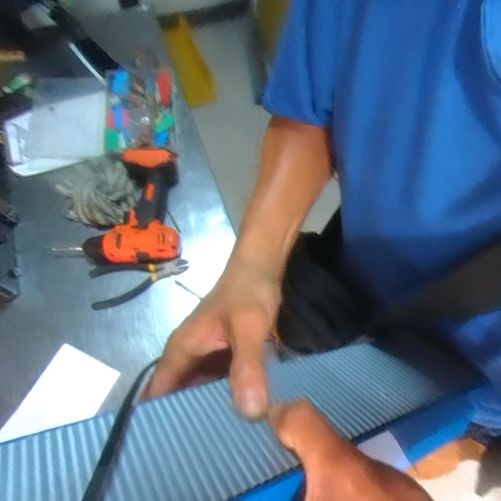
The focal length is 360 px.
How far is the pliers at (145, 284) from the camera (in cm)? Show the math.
Edge pixels: (92, 308), (184, 259)
Physical size across the view ≈ 16.3 cm
Size in pixels = √((184 - 92)² + (308 - 259)²) = 104 px
Depth = focal length · physical size / size in pixels = 360 · 16.3 / 104 = 56.4 cm
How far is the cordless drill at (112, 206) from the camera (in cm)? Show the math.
Edge pixels: (53, 248), (181, 248)
Physical size across the view ≈ 20.9 cm
Size in pixels = 181 - 53 = 128 px
Depth = focal length · physical size / size in pixels = 360 · 20.9 / 128 = 58.8 cm
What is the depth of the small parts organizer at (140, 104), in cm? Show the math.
Edge pixels: (139, 69), (139, 145)
Physical size across the view ≈ 14.5 cm
Size in pixels = 145 - 69 = 76 px
Depth = focal length · physical size / size in pixels = 360 · 14.5 / 76 = 68.7 cm
